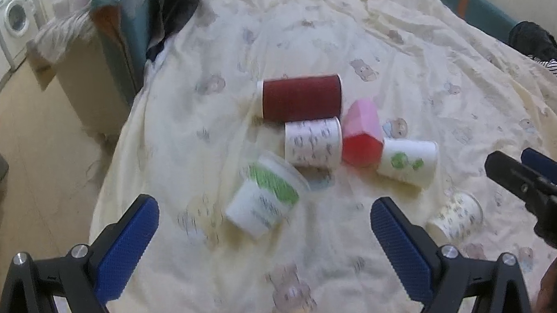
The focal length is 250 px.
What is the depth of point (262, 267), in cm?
24.8
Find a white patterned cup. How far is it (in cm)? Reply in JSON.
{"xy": [312, 142], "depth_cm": 31.2}
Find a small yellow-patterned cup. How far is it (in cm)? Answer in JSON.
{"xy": [457, 217], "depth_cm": 23.5}
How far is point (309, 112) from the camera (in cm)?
36.0
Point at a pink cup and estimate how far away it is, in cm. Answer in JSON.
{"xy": [362, 132], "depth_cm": 32.4}
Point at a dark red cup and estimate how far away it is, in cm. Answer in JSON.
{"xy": [301, 97], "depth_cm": 36.2}
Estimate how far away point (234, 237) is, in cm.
27.3
